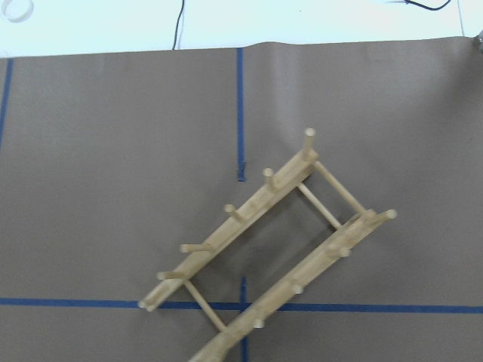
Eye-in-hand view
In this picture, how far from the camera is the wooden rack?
47.4 cm

